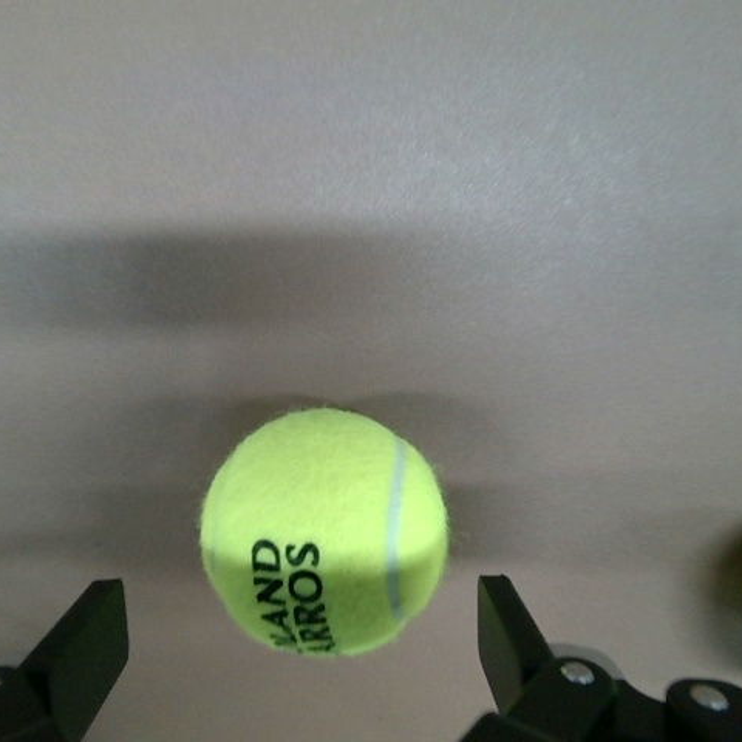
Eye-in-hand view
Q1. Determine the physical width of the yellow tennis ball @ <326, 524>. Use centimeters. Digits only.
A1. 6.5

